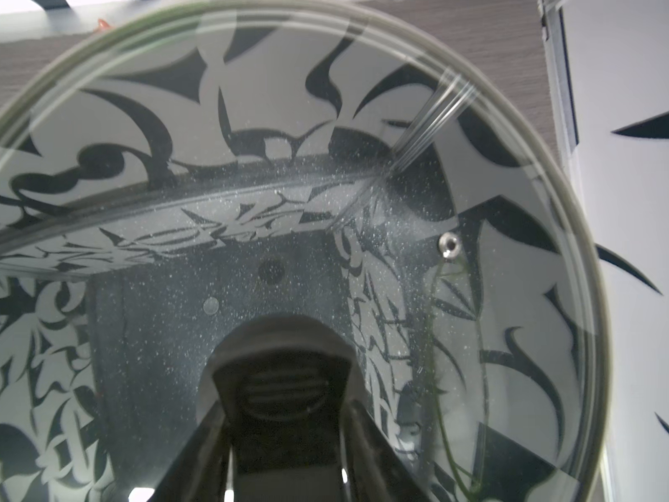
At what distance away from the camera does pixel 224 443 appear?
75 millimetres

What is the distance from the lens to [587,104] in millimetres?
295

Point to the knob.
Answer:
(280, 386)

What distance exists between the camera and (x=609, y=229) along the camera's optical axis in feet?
0.98

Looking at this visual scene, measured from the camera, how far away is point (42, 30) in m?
0.18

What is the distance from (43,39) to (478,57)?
0.35m

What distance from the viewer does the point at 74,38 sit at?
0.19 m

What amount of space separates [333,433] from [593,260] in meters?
0.13

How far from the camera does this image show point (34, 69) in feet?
0.60

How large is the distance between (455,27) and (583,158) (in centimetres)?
17.3

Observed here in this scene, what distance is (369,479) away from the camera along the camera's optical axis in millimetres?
62

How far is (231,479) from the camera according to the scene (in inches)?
2.82

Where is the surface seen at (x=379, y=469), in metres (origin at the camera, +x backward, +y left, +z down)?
(-0.062, -0.009, 0.044)

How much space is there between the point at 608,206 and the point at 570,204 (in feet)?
0.74

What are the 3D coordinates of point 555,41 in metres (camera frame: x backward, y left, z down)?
(-0.285, -0.194, -0.175)
